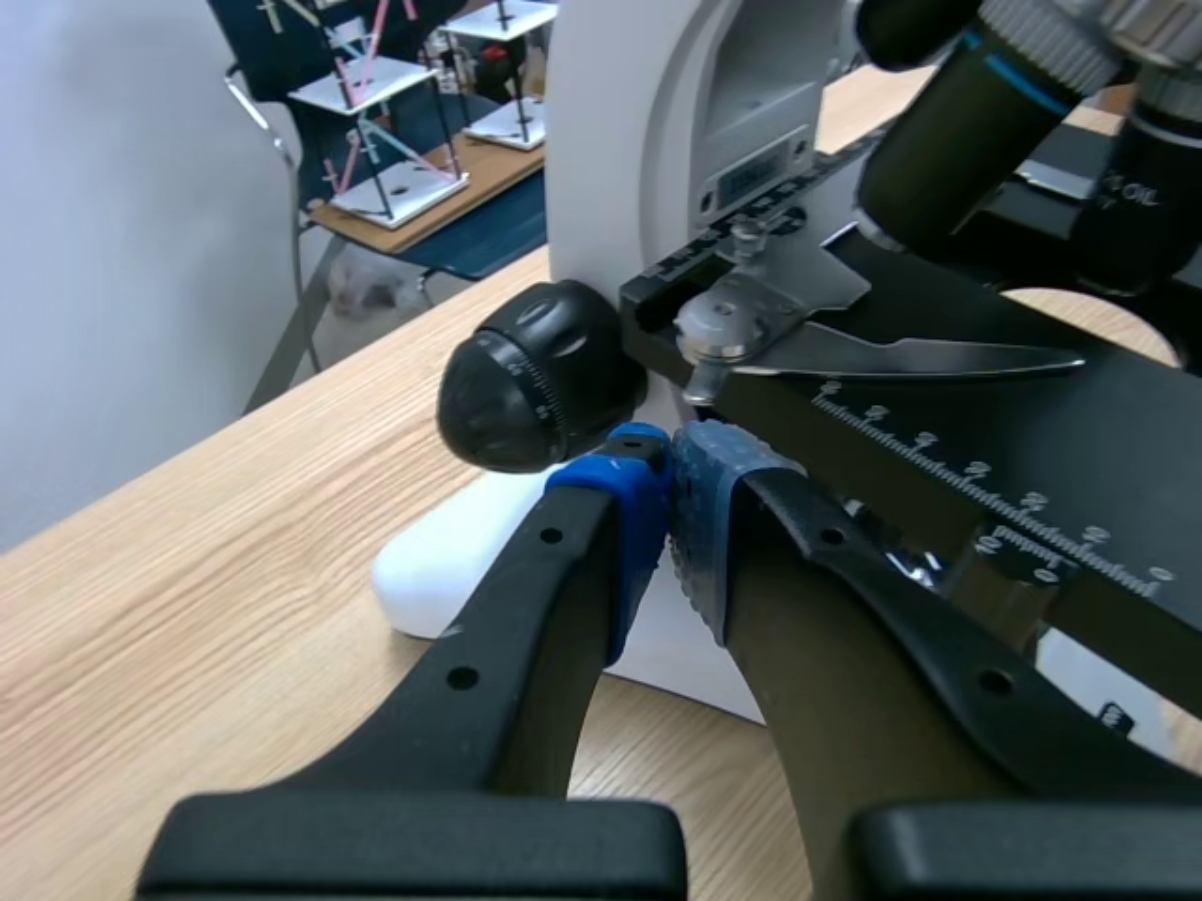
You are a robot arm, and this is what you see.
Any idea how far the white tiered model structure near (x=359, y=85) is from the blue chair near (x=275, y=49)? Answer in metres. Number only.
0.137
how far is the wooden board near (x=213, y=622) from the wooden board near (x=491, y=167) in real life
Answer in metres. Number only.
1.012
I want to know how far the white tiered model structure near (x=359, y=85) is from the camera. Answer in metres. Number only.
1.005
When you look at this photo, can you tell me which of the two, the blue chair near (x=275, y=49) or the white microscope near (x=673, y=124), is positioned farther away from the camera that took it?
blue chair
